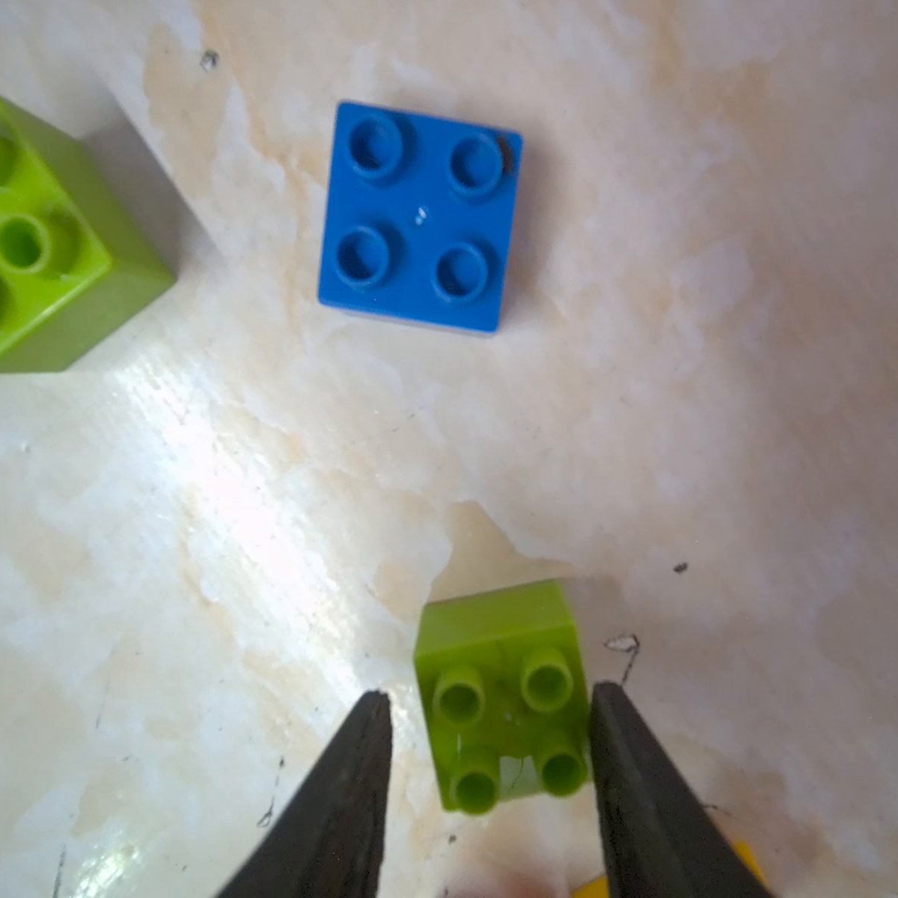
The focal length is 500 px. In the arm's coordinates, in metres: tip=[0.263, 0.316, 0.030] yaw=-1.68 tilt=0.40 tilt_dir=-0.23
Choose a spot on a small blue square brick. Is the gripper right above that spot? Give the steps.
Small blue square brick: at (425, 176)
Spot straight below the gripper: (492, 718)
Offset right in the picture ≈ -0.012 m
Offset up in the picture ≈ 0.092 m
Picture right, in the arm's axes = (cos(yaw), sin(yaw)) = (cos(-1.68), sin(-1.68)) = (-0.109, -0.994)
Picture up, in the arm's axes = (-sin(yaw), cos(yaw)) = (0.994, -0.109)
Move = offset right × picture right + offset up × picture up = -0.012 × (-0.109, -0.994) + 0.092 × (0.994, -0.109) = (0.093, 0.002) m
New position = tip + move = (0.263, 0.316) + (0.093, 0.002) = (0.356, 0.318) m
Distance to move = √(0.093² + 0.002²) = 0.093 m
Lined up (within 0.02 m)? 0.093 ≥ 0.02, so no
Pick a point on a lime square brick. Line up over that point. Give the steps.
Lime square brick: at (1, 232)
Spot straight below the gripper: (492, 718)
Offset right in the picture ≈ -0.081 m
Offset up in the picture ≈ 0.082 m
Picture right, in the arm's axes = (cos(yaw), sin(yaw)) = (cos(-1.68), sin(-1.68)) = (-0.109, -0.994)
Picture up, in the arm's axes = (-sin(yaw), cos(yaw)) = (0.994, -0.109)
Move = offset right × picture right + offset up × picture up = -0.081 × (-0.109, -0.994) + 0.082 × (0.994, -0.109) = (0.090, 0.072) m
New position = tip + move = (0.263, 0.316) + (0.090, 0.072) = (0.353, 0.388) m
Distance to move = √(0.090² + 0.072²) = 0.115 m
Lined up to begin with (within 0.02 m)? 0.115 ≥ 0.02, so no
